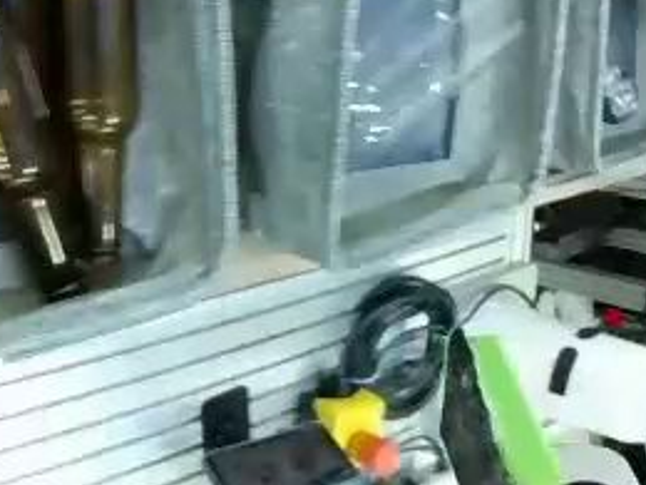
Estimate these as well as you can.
What's the camera's distance to the spot at pixel (413, 63)?
1: 42.6 cm 2: 72.0 cm 3: 25.2 cm 4: 14.9 cm
Answer: 2
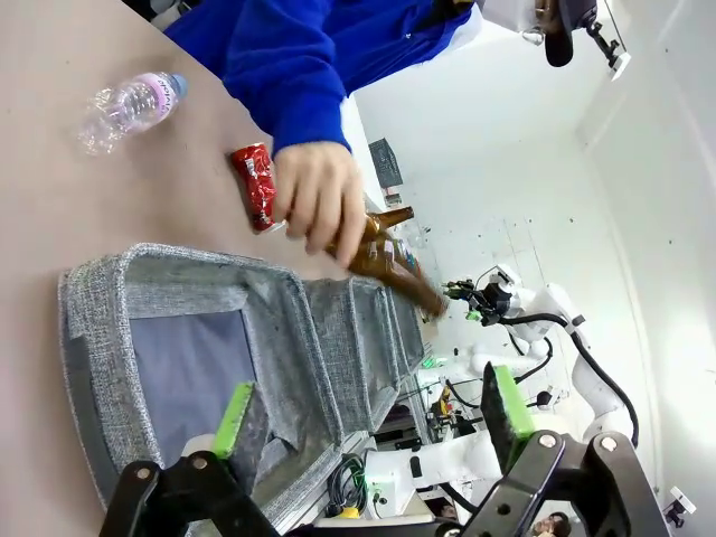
What's the camera's distance to the spot at pixel (329, 341)?
1: 52.2 cm 2: 284.3 cm 3: 161.6 cm 4: 91.9 cm
Answer: 1
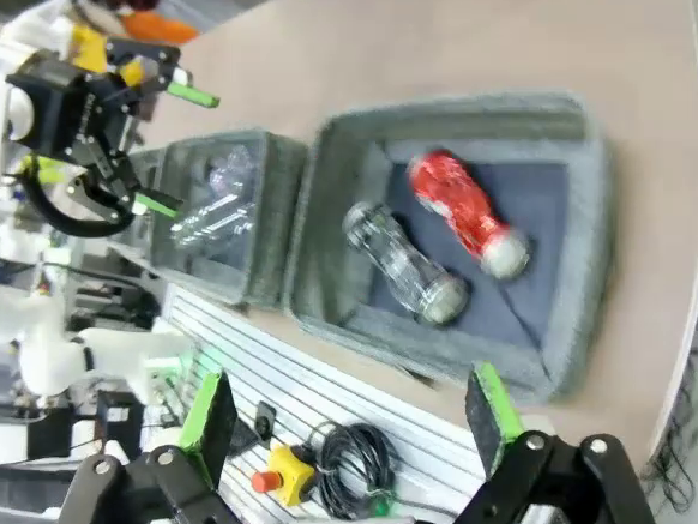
What's the camera's distance to the spot at pixel (561, 226)?
1: 22.5 cm 2: 34.2 cm
Answer: 2
